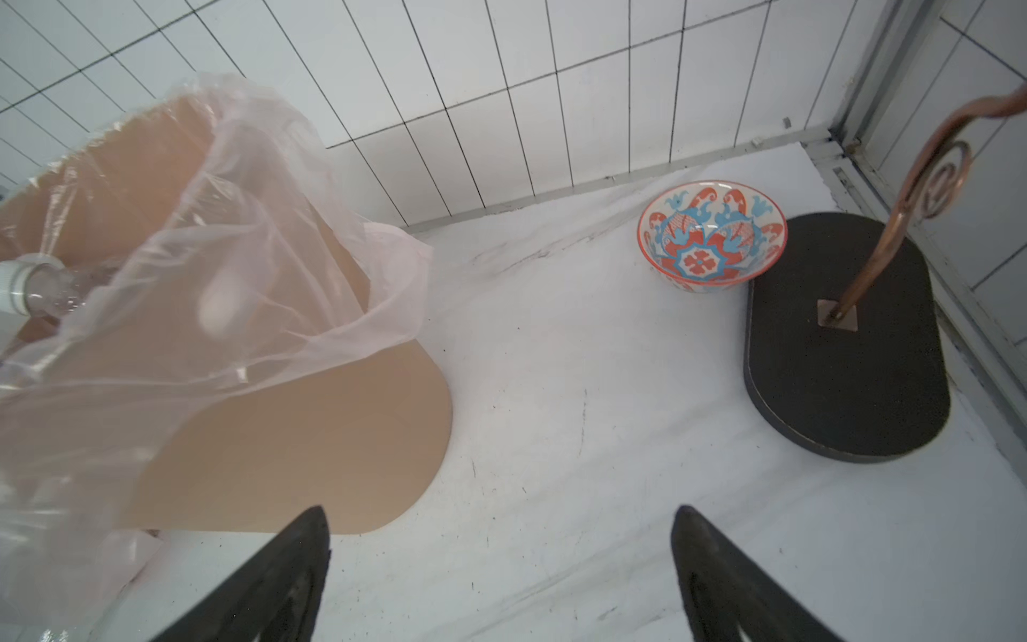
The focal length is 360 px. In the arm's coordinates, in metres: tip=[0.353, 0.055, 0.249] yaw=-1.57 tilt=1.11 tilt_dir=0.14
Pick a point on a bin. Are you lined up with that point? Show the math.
Bin: at (277, 434)
Where the gripper would land, going straight down: (588, 575)
Error right in the image ≈ -0.136 m
Error up in the image ≈ 0.049 m
Image right, in the arm's axes = (cos(yaw), sin(yaw)) = (cos(-1.57), sin(-1.57)) = (0.001, -1.000)
Image up, in the arm's axes = (-sin(yaw), cos(yaw)) = (1.000, 0.001)
Move = error right × image right + error up × image up = -0.136 × (0.001, -1.000) + 0.049 × (1.000, 0.001) = (0.049, 0.136) m
Target = tip + move = (0.353, 0.055) + (0.049, 0.136) = (0.402, 0.191) m
Length of the move = √(0.049² + 0.136²) = 0.145 m
Lined up (within 0.02 m)? 0.145 ≥ 0.02, so no
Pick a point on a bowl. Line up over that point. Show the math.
Bowl: at (711, 239)
Where the gripper would land, going straight down: (588, 575)
Error right in the image ≈ 0.169 m
Error up in the image ≈ 0.278 m
Image right, in the arm's axes = (cos(yaw), sin(yaw)) = (cos(-1.57), sin(-1.57)) = (0.001, -1.000)
Image up, in the arm's axes = (-sin(yaw), cos(yaw)) = (1.000, 0.001)
Move = error right × image right + error up × image up = 0.169 × (0.001, -1.000) + 0.278 × (1.000, 0.001) = (0.278, -0.169) m
Target = tip + move = (0.353, 0.055) + (0.278, -0.169) = (0.631, -0.114) m
Length of the move = √(0.278² + (-0.169)²) = 0.325 m
Lined up to begin with (within 0.02 m)? 0.325 ≥ 0.02, so no
